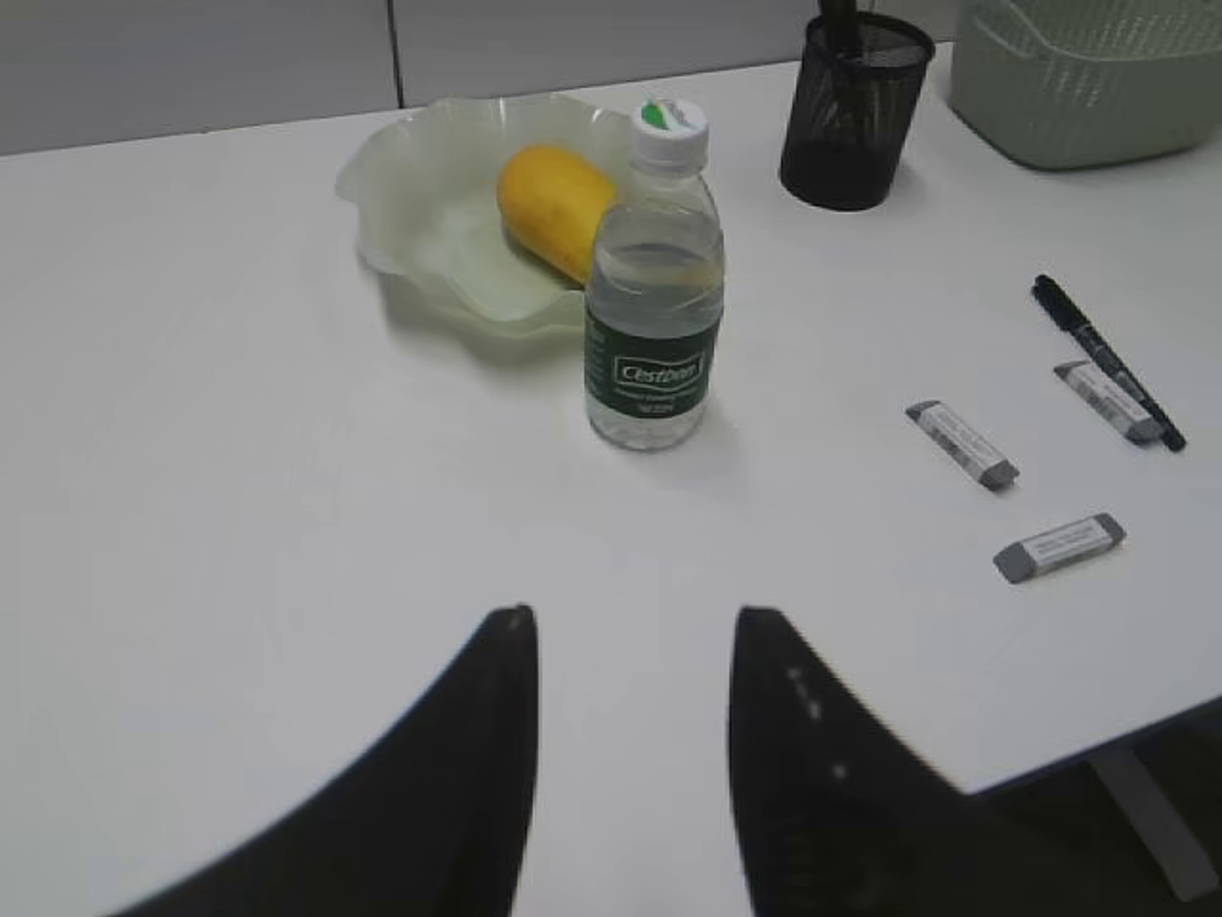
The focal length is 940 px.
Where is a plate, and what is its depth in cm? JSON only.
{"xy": [417, 182], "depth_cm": 57.1}
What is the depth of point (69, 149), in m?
0.618
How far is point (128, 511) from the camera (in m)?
0.427
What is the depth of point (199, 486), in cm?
43.9
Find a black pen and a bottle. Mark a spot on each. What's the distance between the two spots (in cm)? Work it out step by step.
Black pen: at (1054, 300), depth: about 56.0 cm
Bottle: at (659, 256), depth: about 39.2 cm
Difference across the image: about 24.2 cm
Depth difference = 56.0 - 39.2 = 16.8 cm
Straight-line distance = sqrt(difference across the image^2 + depth difference^2) = sqrt(24.2^2 + 16.8^2) = 29.5 cm
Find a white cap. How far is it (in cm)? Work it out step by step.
Position in the image: (669, 125)
Edge pixels: (632, 136), (707, 136)
Size in the image = 707 - 632 = 75 px
Actual size: about 2.9 cm
Distance from the camera = focal length * actual size / size in the image = 940 * 2.9 / 75 = 36.3 cm
